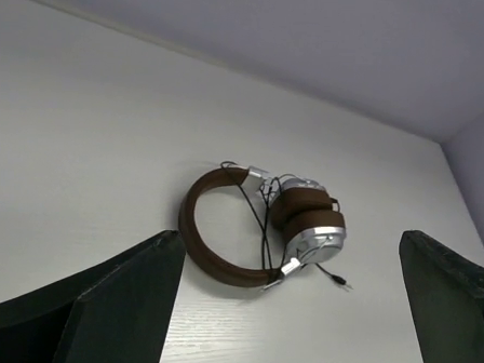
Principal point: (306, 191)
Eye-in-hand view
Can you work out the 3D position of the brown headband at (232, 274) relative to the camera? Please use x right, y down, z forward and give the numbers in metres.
(-0.078, 0.088, 0.446)

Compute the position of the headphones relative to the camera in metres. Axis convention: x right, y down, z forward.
(-0.006, 0.026, 0.507)

